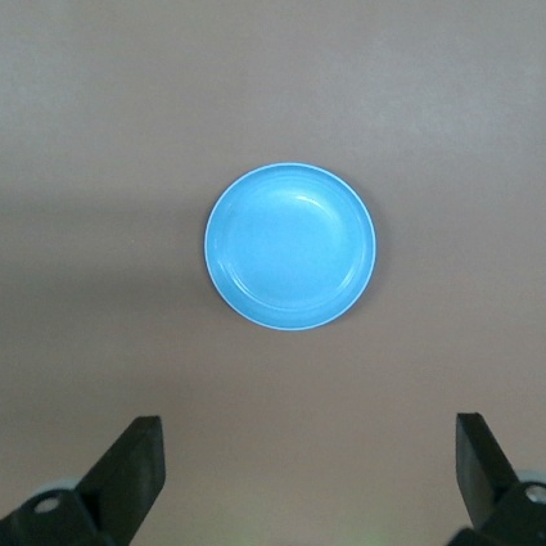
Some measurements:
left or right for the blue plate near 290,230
left
